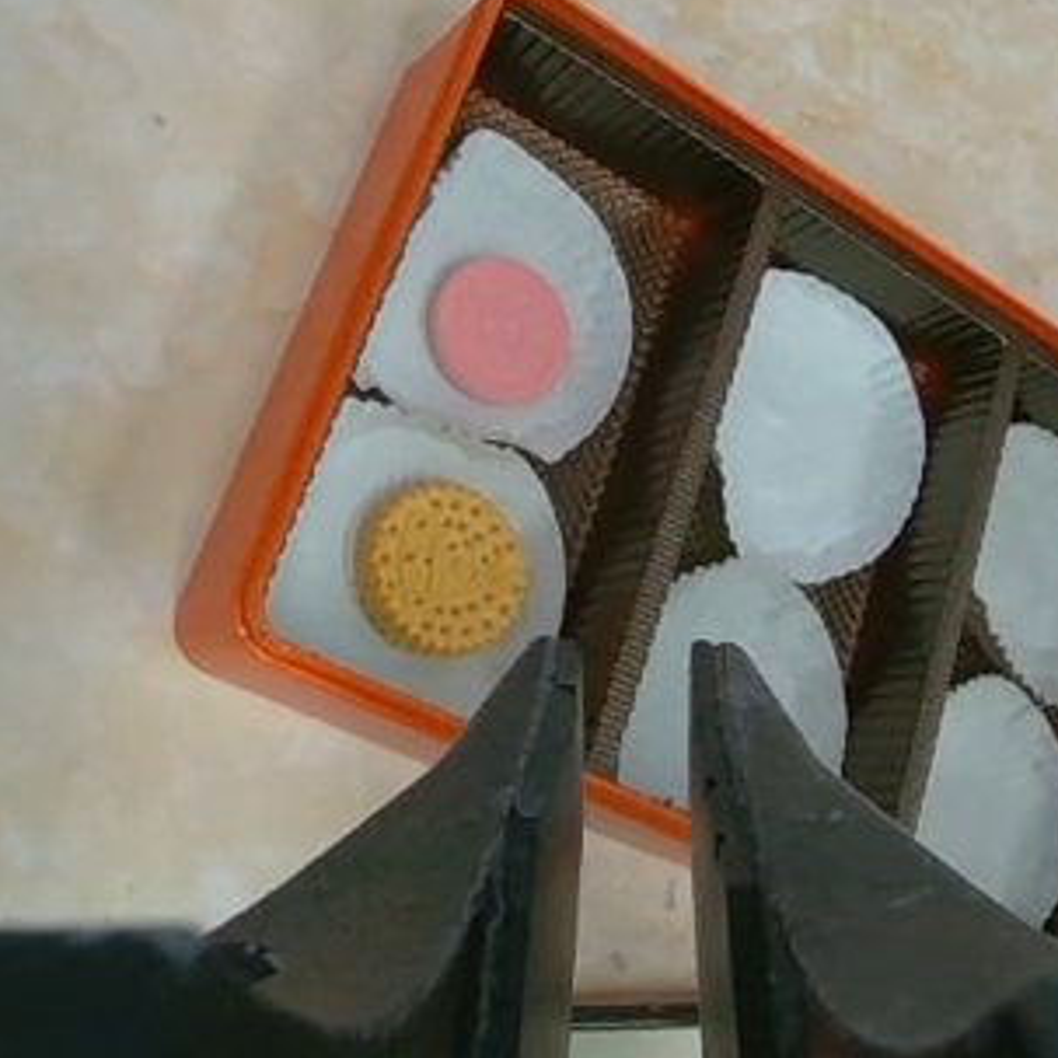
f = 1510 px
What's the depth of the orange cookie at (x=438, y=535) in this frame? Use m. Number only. 0.416
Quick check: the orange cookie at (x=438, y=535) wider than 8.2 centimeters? No.
